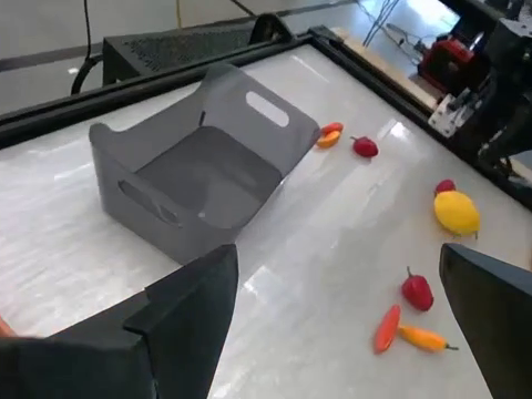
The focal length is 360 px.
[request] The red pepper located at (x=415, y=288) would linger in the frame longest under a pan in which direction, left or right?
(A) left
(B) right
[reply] B
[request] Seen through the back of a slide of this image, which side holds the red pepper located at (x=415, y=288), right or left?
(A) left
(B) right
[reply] A
